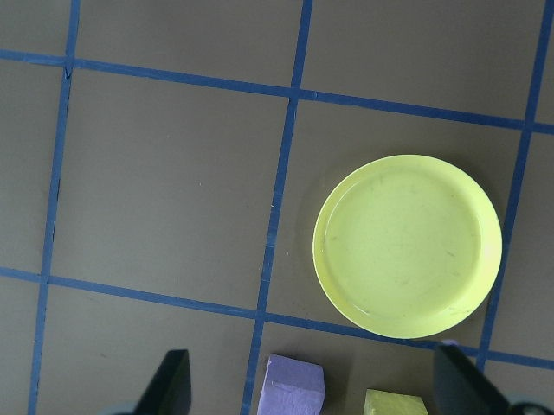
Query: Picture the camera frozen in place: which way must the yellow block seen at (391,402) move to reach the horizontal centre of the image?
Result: left
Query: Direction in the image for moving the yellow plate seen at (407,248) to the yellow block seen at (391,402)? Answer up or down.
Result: down
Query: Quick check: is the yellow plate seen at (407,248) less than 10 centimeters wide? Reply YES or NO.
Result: NO
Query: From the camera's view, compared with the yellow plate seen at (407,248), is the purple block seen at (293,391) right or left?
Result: left
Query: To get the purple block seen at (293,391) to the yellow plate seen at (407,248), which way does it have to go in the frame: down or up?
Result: up
